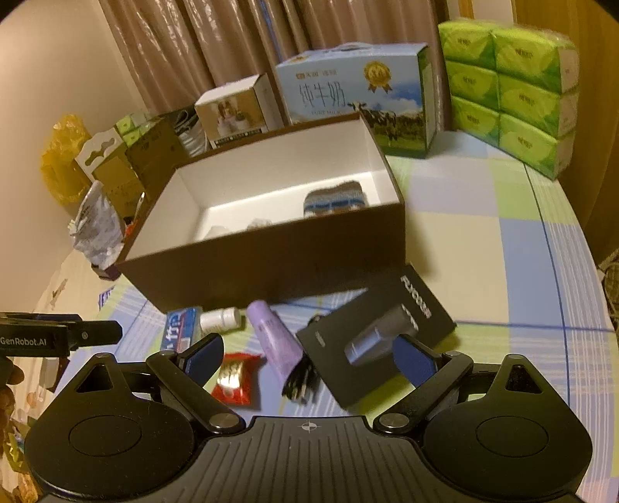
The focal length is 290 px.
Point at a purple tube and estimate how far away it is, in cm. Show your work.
Pixel: (273, 341)
Edges: (261, 348), (290, 332)
Size in the image = sqrt((290 - 261)**2 + (348 - 332)**2) = 33 px
Real size ~ 3.5 cm
Distance from the camera = focal length * real size / size in the image = 290 * 3.5 / 33 = 30.8 cm
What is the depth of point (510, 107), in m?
0.349
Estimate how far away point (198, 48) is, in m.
1.130
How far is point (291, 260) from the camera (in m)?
0.292
